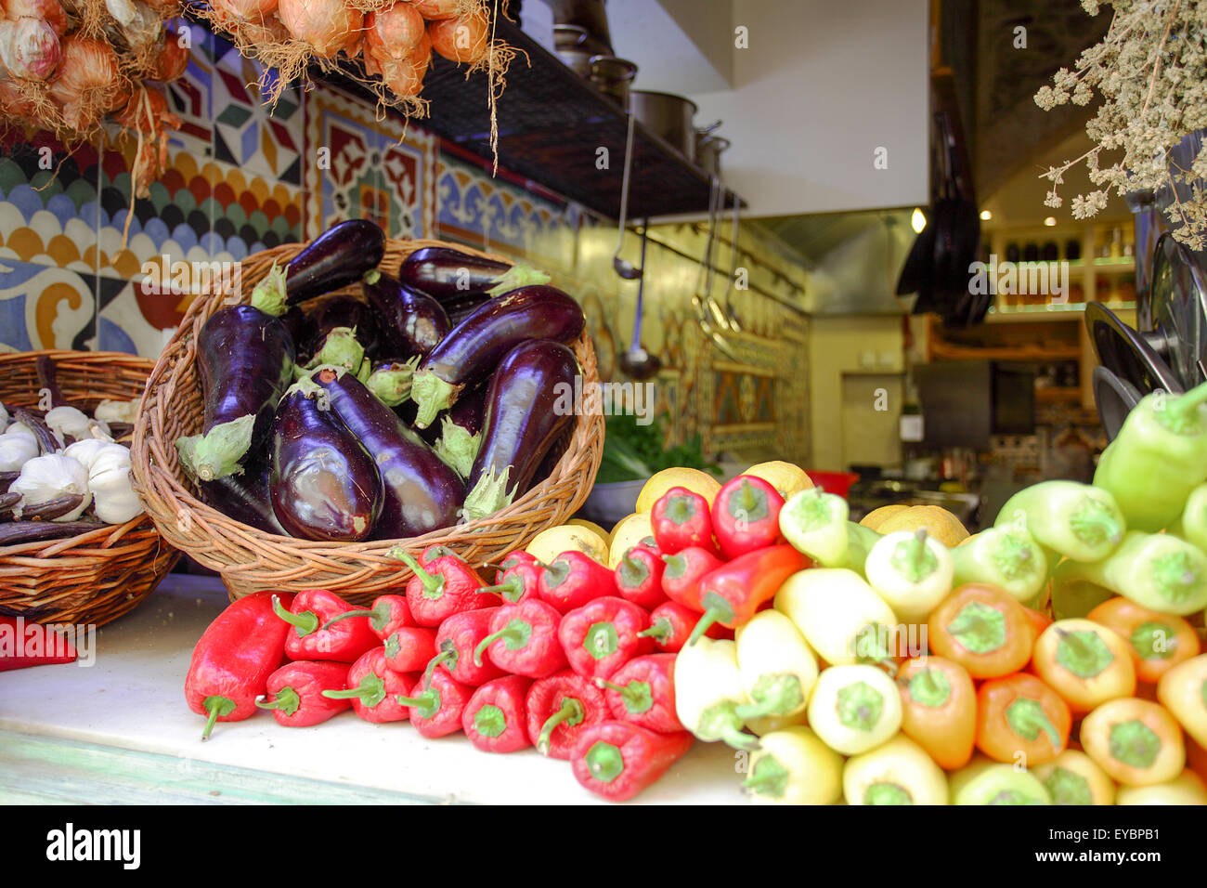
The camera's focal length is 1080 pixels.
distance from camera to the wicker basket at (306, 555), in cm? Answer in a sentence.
Looking through the camera, the wicker basket at (306, 555) is about 95.1 cm away.
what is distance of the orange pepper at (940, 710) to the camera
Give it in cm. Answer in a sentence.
The orange pepper at (940, 710) appears at a camera distance of 70.9 cm.
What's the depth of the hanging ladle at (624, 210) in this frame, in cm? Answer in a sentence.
Looking through the camera, the hanging ladle at (624, 210) is about 193.2 cm away.
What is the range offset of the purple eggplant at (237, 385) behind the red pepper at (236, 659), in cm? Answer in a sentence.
The difference in camera distance, the purple eggplant at (237, 385) minus the red pepper at (236, 659), is 18.6 cm.
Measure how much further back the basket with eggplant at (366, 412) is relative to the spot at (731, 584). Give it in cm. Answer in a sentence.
The camera's distance to the basket with eggplant at (366, 412) is greater than its distance to the spot at (731, 584) by 32.5 cm.
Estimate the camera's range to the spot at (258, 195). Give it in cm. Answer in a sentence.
From the lens, the spot at (258, 195) is about 165.6 cm away.
